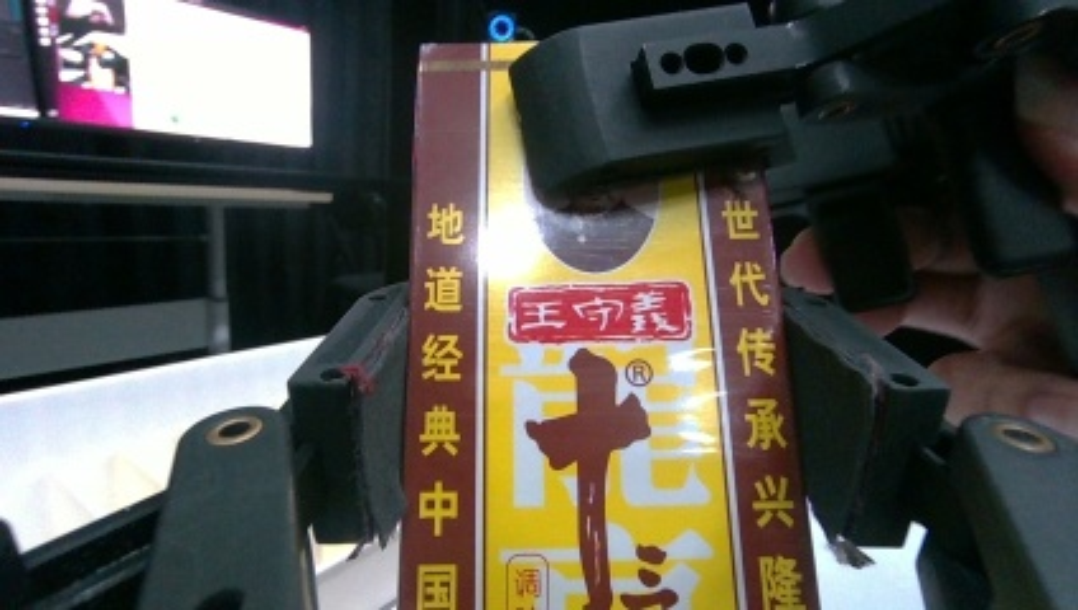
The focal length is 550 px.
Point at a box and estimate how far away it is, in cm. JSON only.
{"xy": [603, 476], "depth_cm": 7.0}
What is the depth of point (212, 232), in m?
1.529
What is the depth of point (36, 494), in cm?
22.8
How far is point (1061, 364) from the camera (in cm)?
11.3
